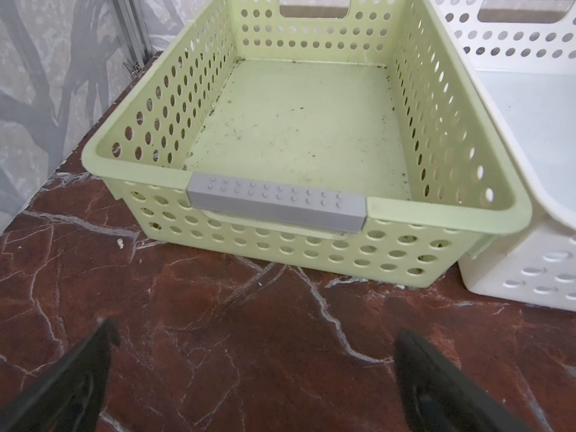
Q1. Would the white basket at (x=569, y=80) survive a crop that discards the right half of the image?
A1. No.

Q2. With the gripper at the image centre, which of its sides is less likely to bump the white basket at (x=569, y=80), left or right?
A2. Left.

